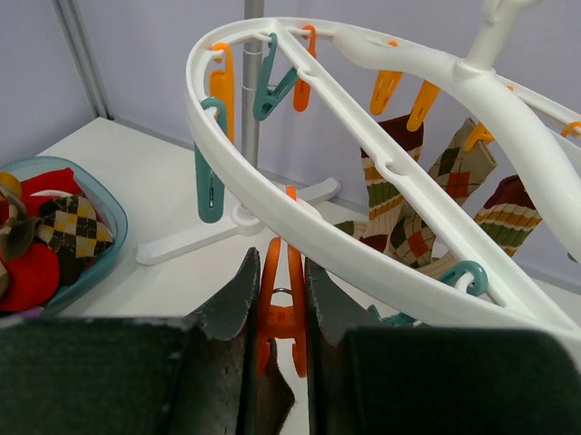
Seen from in front of a backlit sign showing this photo, does the red sock near (33,272) appear to the right or left of the orange clip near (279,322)?
Answer: Left
Is it accurate to tell a viewer of this photo that the red sock near (33,272) sits on the left side of the orange clip?
Answer: Yes
